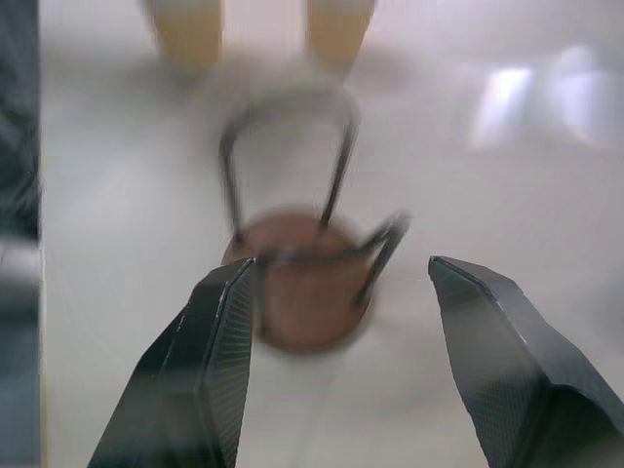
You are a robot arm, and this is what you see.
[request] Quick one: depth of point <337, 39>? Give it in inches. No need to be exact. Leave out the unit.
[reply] 14
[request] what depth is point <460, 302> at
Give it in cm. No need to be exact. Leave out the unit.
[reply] 9
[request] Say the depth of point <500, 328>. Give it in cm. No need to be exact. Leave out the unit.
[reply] 7
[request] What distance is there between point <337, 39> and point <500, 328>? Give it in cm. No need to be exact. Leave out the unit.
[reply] 34
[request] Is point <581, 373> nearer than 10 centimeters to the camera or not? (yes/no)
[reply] Yes.
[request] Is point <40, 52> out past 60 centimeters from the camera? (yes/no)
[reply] No.
